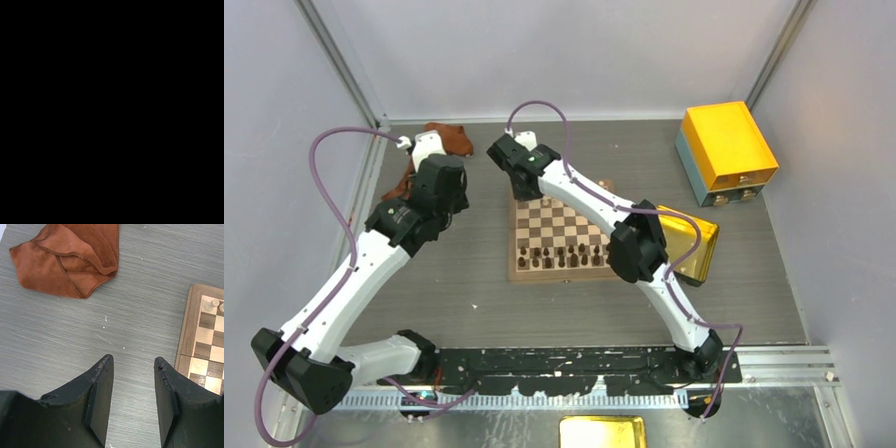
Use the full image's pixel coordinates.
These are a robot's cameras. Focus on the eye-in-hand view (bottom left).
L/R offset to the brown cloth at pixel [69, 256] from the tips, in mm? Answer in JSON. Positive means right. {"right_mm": -116}
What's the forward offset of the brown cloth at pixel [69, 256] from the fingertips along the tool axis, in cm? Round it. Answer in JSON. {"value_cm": 26}
